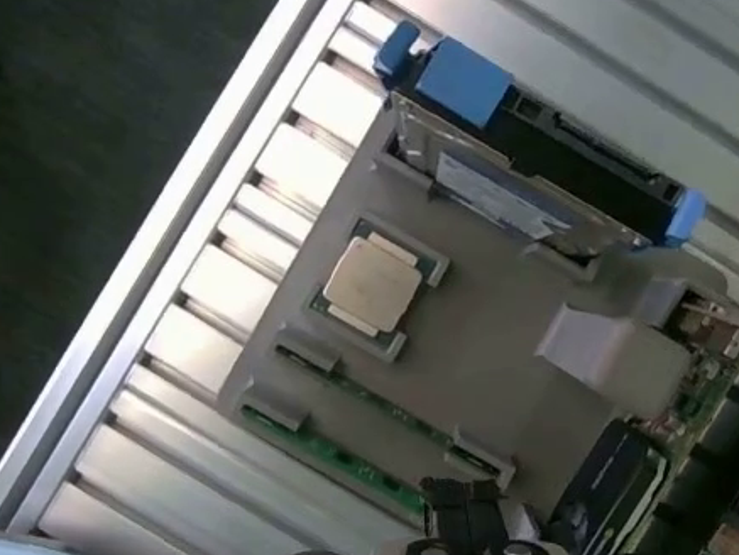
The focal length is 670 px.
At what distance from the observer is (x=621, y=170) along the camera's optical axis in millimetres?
215

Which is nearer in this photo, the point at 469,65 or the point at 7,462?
the point at 469,65

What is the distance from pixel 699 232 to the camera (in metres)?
0.364

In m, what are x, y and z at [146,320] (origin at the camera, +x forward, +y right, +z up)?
(0.389, -0.125, -0.025)

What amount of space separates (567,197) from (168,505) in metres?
0.294

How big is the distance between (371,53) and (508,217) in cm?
13.2

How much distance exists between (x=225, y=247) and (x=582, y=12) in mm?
243

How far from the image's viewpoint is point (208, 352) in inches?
15.21

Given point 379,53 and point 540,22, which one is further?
point 540,22

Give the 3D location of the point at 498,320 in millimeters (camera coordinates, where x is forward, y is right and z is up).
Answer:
(364, 71, -24)

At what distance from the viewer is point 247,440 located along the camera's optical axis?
0.384 metres

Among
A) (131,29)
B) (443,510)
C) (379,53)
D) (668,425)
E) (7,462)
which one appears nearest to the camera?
(443,510)

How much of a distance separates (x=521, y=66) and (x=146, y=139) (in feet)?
3.364

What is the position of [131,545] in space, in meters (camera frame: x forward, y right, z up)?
(0.389, -0.136, -0.154)

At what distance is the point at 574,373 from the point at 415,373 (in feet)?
0.350

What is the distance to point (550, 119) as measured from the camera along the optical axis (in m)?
0.217

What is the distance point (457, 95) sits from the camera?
215mm

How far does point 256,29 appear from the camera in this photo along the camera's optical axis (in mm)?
1247

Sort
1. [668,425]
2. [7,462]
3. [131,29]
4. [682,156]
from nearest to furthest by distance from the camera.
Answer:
[668,425] < [682,156] < [7,462] < [131,29]

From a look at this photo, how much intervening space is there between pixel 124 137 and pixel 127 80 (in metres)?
0.106

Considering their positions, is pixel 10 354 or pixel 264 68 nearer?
pixel 264 68

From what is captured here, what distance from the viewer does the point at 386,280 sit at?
1.167ft

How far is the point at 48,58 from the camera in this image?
1285mm
